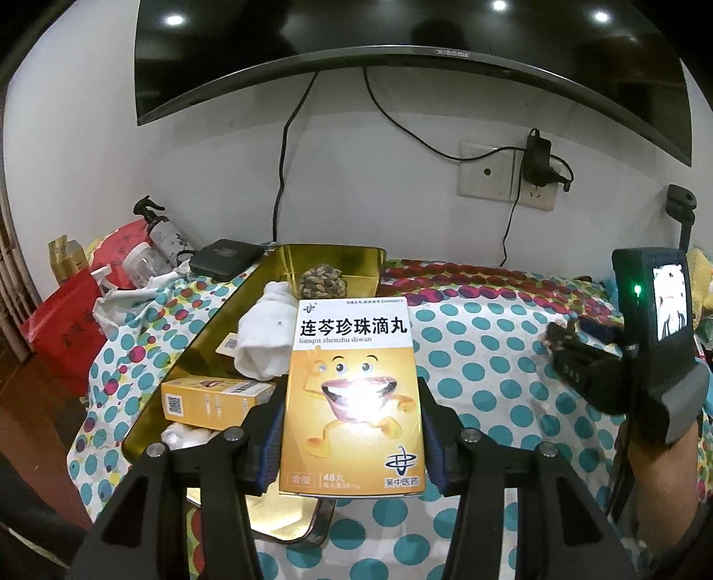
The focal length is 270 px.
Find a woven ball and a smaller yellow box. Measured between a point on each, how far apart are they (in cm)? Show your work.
Woven ball: pixel (323, 281), depth ≈ 29.9 cm
Smaller yellow box: pixel (210, 399), depth ≈ 16.3 cm
Difference in the image plane ≈ 11.4 cm
Depth difference = 29.9 − 16.3 = 13.6 cm
Distance = √(difference in the image plane² + depth difference²) = √(11.4² + 13.6²) = 17.7 cm
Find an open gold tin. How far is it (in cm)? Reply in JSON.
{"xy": [339, 256], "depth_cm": 37.5}
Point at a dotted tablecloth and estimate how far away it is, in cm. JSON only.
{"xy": [481, 357], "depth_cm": 26.5}
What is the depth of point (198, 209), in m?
0.461
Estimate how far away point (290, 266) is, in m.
0.395
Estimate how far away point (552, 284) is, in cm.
37.2
